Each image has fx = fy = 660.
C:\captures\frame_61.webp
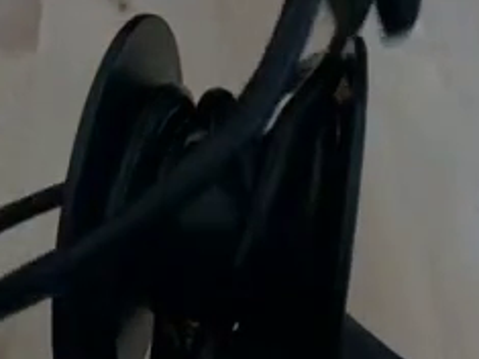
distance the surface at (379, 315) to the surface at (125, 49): 0.192 m
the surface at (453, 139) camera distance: 0.345 m
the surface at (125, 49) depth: 0.111 m
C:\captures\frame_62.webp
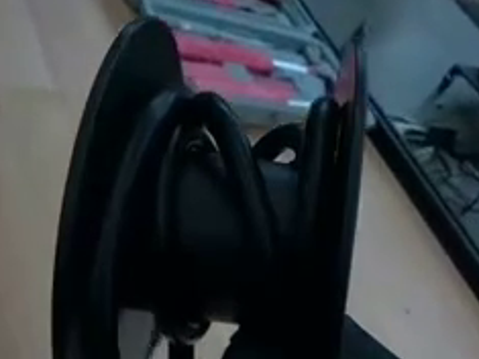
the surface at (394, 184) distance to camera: 0.584 m
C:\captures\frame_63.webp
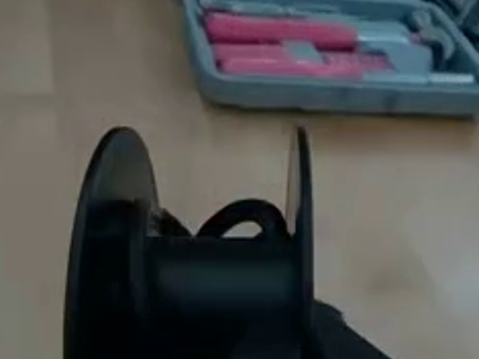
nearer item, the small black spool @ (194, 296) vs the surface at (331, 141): the small black spool @ (194, 296)
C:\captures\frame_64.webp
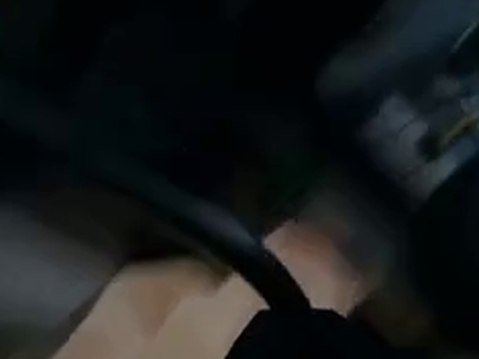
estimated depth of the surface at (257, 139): 0.115 m
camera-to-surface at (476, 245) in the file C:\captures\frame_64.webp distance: 0.098 m
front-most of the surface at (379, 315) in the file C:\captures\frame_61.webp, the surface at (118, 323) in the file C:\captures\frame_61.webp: the surface at (118, 323) in the file C:\captures\frame_61.webp
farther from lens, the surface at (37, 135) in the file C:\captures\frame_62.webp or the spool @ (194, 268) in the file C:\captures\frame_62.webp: the surface at (37, 135) in the file C:\captures\frame_62.webp
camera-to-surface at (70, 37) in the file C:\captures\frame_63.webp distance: 0.427 m
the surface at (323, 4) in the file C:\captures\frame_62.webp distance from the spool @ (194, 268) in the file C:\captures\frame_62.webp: 3.002 m
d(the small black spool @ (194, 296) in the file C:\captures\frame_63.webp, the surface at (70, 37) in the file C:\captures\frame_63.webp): 0.342 m
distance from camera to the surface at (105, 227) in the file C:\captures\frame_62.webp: 0.102 m
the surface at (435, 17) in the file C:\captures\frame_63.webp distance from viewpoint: 0.502 m
